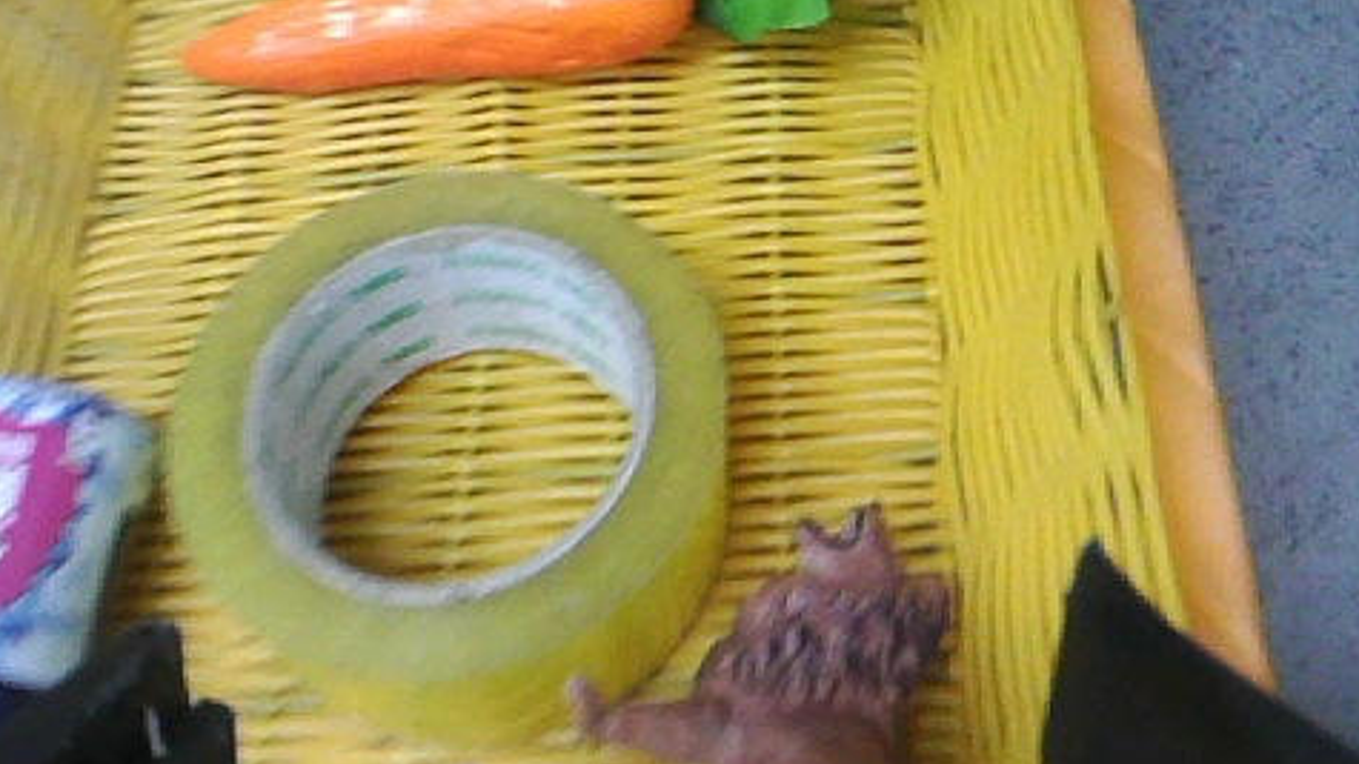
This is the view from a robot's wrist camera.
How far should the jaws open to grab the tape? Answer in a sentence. The real-world width of the tape is close to 10.8 cm.
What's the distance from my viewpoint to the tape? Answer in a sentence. The range from the camera to the tape is 30.5 cm.
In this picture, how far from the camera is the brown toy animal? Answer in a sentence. Measured from the camera, the brown toy animal is 25.4 cm away.
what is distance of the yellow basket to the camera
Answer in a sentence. The yellow basket is at a depth of 34.4 cm.
